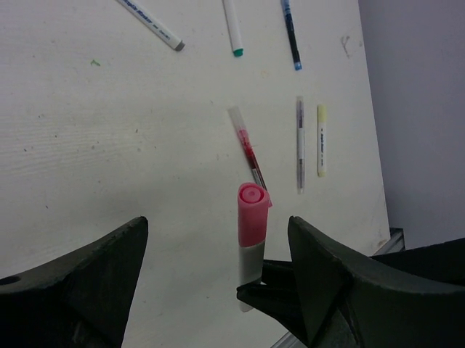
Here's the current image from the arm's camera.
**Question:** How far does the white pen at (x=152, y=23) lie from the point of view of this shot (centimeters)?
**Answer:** It's about 28.5 centimeters away.

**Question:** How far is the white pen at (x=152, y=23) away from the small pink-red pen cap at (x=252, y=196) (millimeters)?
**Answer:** Close to 260 millimeters.

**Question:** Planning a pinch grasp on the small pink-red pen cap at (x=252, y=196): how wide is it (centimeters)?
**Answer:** I'd estimate 1.2 centimeters.

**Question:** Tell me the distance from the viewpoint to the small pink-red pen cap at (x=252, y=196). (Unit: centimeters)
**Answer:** 10.4 centimeters, roughly.

